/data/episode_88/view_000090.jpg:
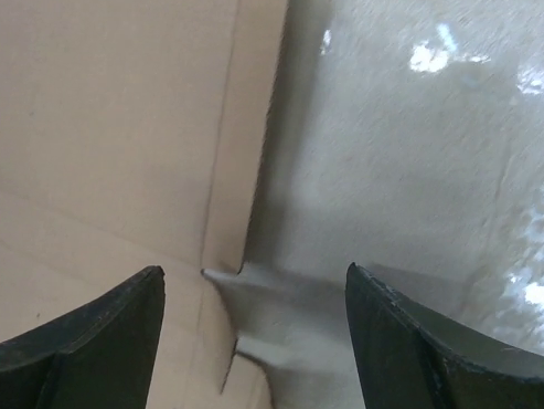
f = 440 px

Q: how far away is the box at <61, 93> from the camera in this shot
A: 18.7 centimeters.
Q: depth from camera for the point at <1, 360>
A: 6.7 centimeters.
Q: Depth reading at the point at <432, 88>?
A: 13.3 centimeters.
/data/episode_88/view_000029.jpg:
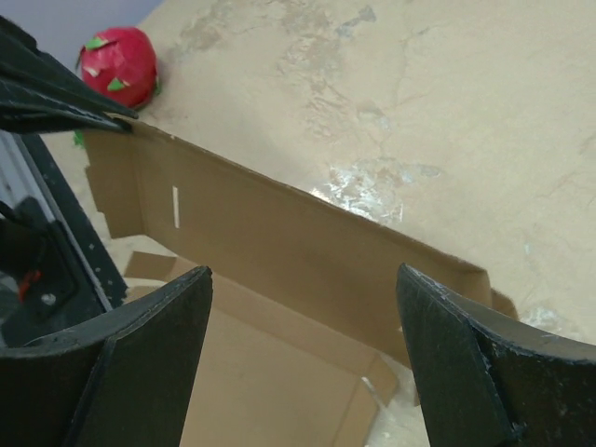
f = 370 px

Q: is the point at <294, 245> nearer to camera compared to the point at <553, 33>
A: Yes.
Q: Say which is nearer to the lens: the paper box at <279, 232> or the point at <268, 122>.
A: The paper box at <279, 232>.
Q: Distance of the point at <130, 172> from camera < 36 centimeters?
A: Yes.
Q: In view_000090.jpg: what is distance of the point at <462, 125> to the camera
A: 13.2 centimeters.
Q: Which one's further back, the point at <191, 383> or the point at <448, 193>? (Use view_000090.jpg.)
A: The point at <191, 383>.
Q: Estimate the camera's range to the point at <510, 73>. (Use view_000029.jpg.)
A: 38.1 centimeters.
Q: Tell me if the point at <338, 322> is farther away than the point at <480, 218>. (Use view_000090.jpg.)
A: Yes.
